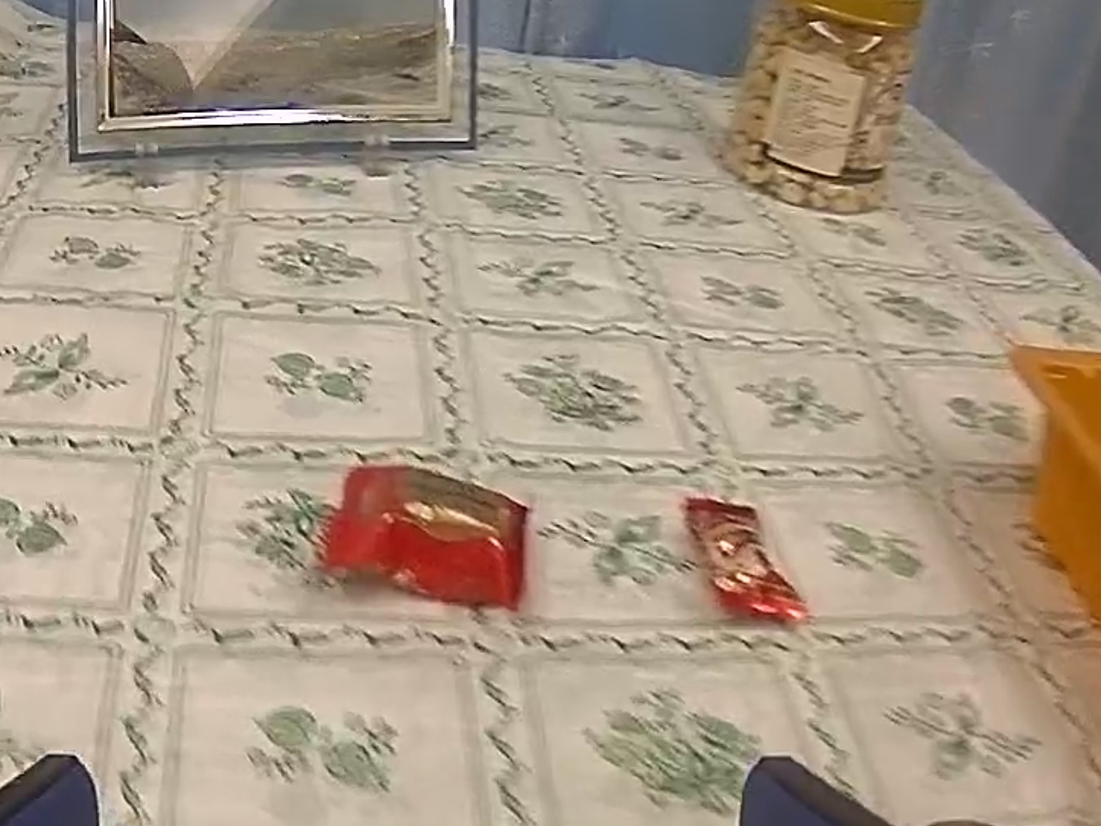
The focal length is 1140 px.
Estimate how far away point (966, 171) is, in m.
0.736
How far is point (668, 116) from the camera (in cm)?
72.2
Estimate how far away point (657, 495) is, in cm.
41.2
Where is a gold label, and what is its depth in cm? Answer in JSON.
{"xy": [817, 99], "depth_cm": 59.3}
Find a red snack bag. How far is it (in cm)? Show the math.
Position in the image: (446, 539)
Endpoints: (335, 508), (523, 558)
Span in pixels = √((523 - 335)² + (558 - 508)²) = 195 px
Actual span ≈ 6.1 cm
Depth = focal length · actual span / span in pixels = 1140 · 6.1 / 195 = 35.7 cm
